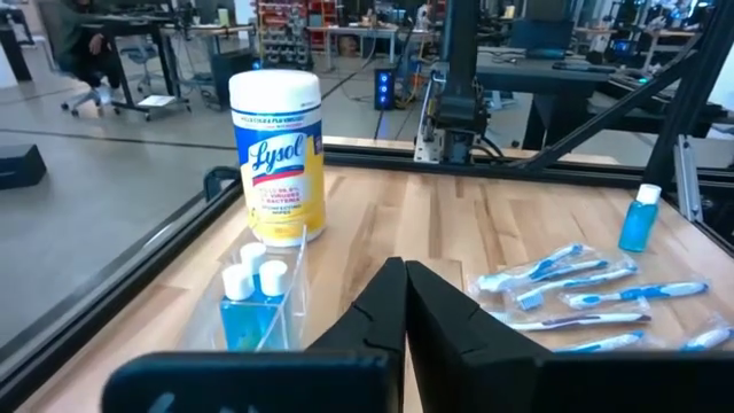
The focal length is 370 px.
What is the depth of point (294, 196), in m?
0.470
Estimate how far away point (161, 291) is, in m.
0.439
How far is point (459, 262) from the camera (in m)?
0.499
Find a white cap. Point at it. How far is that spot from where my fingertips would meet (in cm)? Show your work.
Where the fingertips would meet: at (404, 275), depth ~ 11.0 cm
White cap: at (273, 277), depth ~ 31.2 cm
Forward = object depth - fingertip depth = 31.2 - 11.0 = 20.2 cm
Right of the fingertips ~ -9.2 cm
Down from the fingertips ~ 3.7 cm
Distance = sqrt(forward**2 + right**2 + down**2) = sqrt(20.2**2 + (-9.2)**2 + 3.7**2) = 22.5 cm
